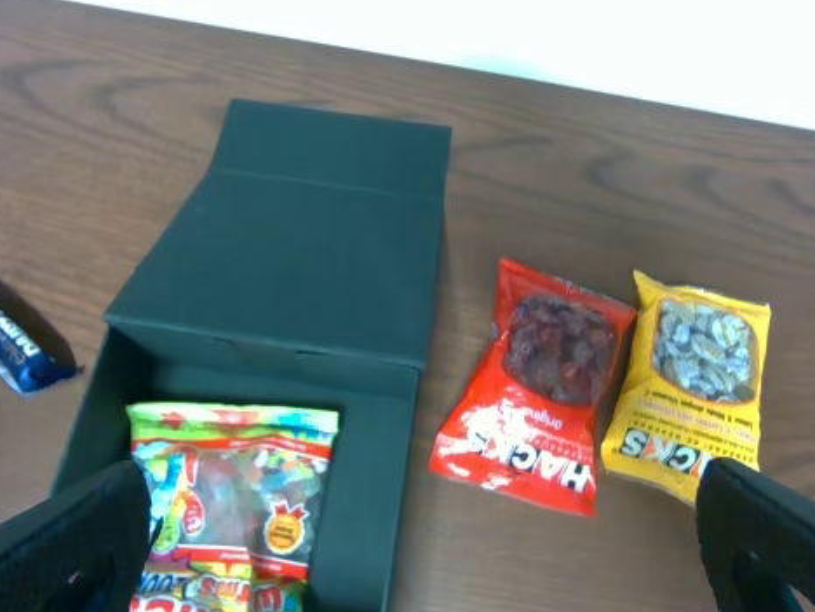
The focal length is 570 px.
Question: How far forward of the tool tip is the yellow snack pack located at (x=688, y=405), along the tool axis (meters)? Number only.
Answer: 0.258

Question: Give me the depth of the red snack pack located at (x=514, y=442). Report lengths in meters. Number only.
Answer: 0.388

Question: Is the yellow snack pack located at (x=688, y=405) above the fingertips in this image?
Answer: yes

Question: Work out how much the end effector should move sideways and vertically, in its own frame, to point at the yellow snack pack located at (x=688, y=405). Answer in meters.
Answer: right 0.191 / down 0.161

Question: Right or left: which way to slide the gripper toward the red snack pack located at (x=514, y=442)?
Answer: right

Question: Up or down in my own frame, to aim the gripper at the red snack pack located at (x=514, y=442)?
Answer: down

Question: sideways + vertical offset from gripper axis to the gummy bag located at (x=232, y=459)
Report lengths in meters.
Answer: left 0.121 / down 0.179

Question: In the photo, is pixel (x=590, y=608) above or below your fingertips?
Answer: below

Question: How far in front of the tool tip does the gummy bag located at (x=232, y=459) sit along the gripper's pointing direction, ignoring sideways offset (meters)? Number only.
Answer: 0.221

